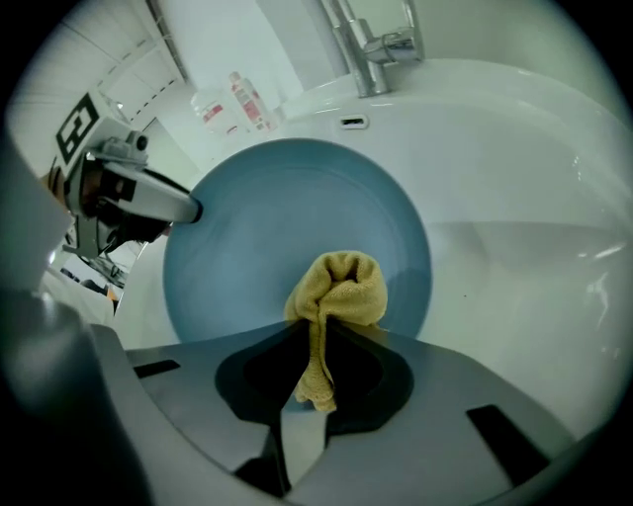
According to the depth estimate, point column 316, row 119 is 20 centimetres from the camera.
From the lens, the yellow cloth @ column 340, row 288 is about 10 centimetres away.
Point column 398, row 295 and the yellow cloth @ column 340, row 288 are 7 centimetres apart.
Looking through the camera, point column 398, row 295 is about 12 centimetres away.
